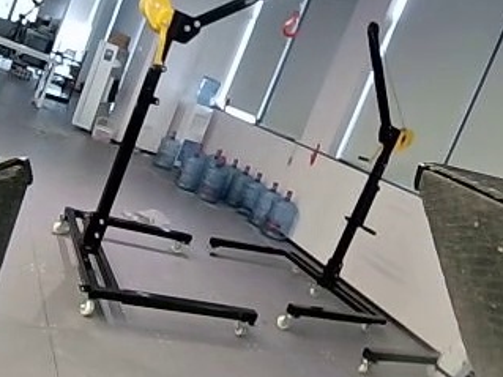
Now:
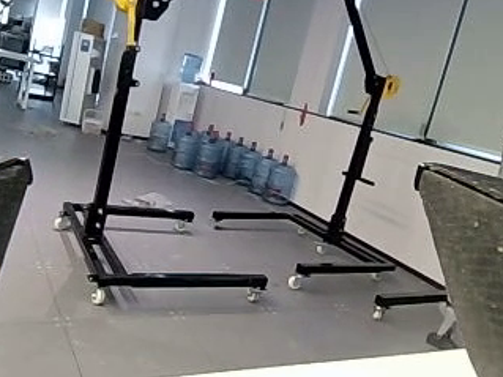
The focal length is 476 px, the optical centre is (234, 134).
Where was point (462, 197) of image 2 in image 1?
on the gripper
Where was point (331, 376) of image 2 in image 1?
out of view
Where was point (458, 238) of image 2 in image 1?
on the gripper
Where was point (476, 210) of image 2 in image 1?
on the gripper
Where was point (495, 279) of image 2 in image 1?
on the gripper
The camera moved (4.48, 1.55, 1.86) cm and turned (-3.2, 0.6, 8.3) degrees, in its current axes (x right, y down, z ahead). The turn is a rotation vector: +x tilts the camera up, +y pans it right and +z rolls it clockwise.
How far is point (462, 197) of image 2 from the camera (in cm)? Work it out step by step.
In image 1: it moves with the camera, so can't triangulate
Depth ≈ 8.1 cm
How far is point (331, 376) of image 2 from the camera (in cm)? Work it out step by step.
In image 1: out of view, so can't triangulate
Depth ≈ 57.3 cm
